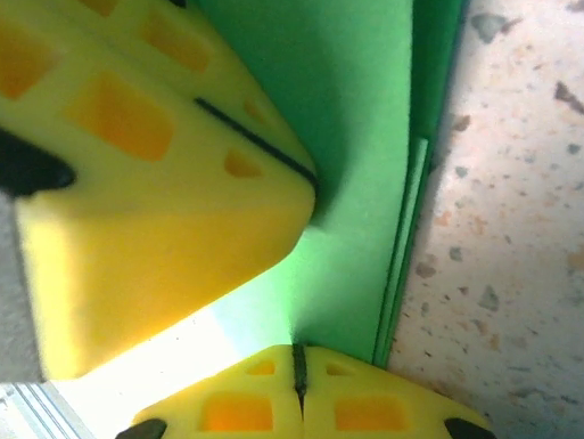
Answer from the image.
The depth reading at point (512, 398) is 2.6 inches.
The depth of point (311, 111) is 2.6 inches.
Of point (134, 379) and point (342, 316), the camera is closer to point (342, 316).
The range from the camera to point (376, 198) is 2.6 inches.
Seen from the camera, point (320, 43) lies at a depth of 2.4 inches.
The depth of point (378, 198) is 2.5 inches.
